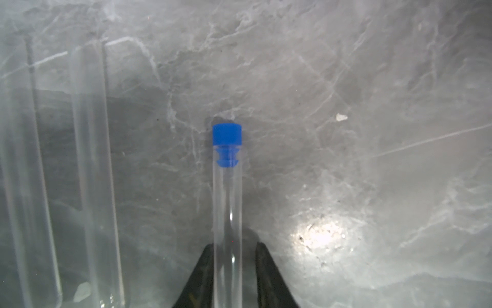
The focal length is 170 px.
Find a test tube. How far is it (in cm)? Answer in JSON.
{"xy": [228, 134], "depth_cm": 8.6}
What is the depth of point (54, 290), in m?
0.101
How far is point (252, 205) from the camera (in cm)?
9.5
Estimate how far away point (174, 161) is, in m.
0.098
